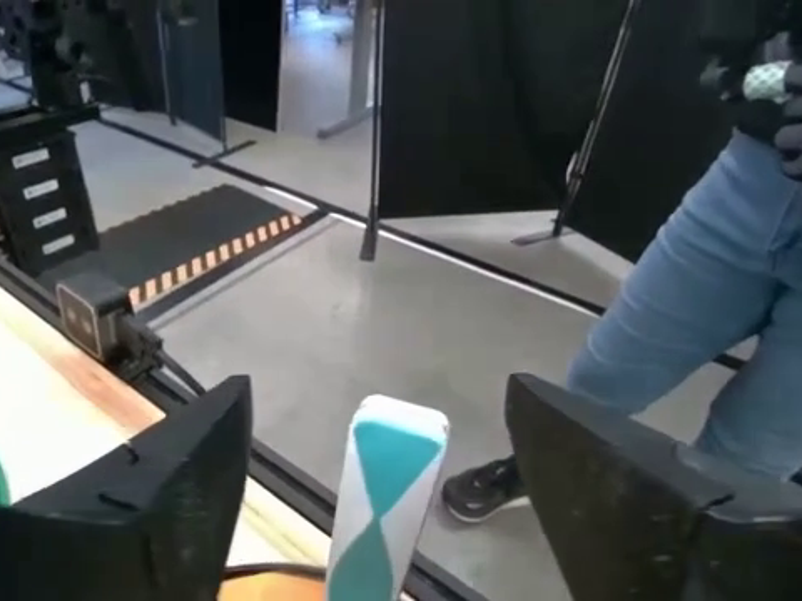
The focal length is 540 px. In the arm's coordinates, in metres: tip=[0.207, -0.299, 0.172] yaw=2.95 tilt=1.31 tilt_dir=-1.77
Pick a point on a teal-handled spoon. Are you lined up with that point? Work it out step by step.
Teal-handled spoon: at (386, 489)
Spot straight below the gripper: below the image
Error right in the image ≈ -0.003 m
Error up in the image ≈ -0.028 m (measured parallel to the ground, though from here the point appears above the landing spot)
Image right, in the arm's axes = (cos(yaw), sin(yaw)) = (cos(2.95), sin(2.95)) = (-0.982, 0.190)
Image up, in the arm's axes = (-sin(yaw), cos(yaw)) = (-0.190, -0.982)
Move = error right · image right + error up · image up = -0.003 · (-0.982, 0.190) + (-0.028) · (-0.190, -0.982) = (0.008, 0.027) m
New position = tip + move = (0.207, -0.299) + (0.008, 0.027) = (0.215, -0.272) m
Length of the move = √(0.008² + 0.027²) = 0.028 m
Lined up (within 0.02 m)? 0.028 ≥ 0.02, so no
